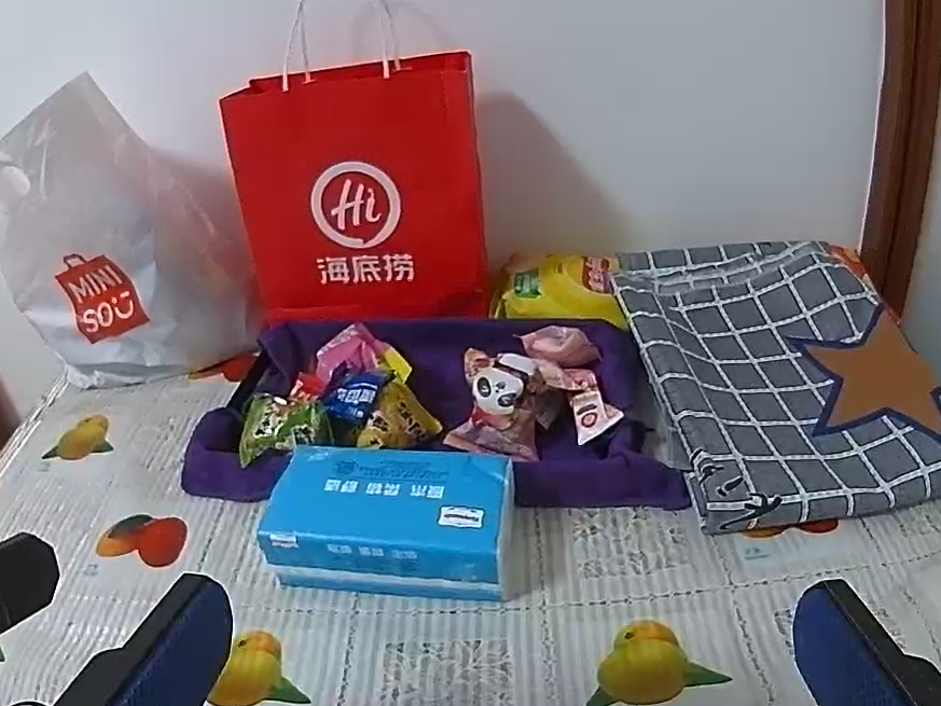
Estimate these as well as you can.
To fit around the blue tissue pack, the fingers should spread 93mm.
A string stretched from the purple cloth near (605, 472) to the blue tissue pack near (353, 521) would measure 178mm.
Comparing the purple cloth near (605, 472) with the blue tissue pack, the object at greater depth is the purple cloth.
